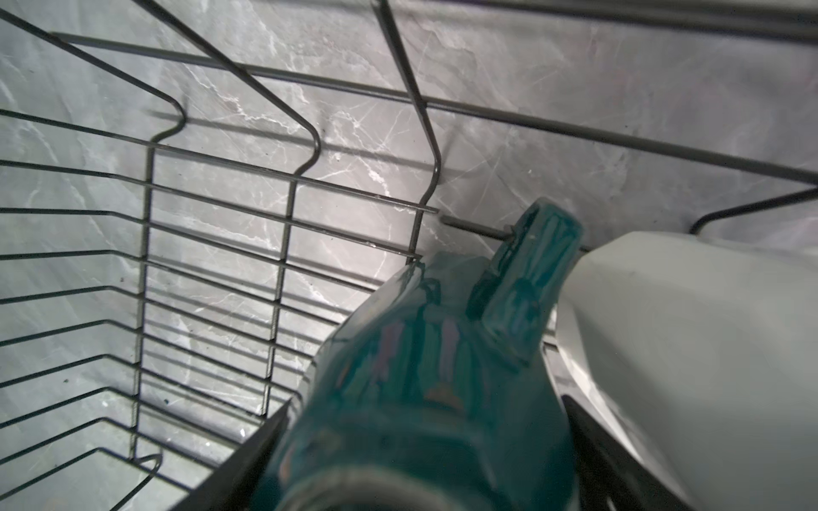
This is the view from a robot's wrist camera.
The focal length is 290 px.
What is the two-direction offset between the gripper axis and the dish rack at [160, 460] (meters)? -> Left by 0.226 meters; down by 0.174 meters
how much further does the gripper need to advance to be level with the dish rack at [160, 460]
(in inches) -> ~3.2 inches
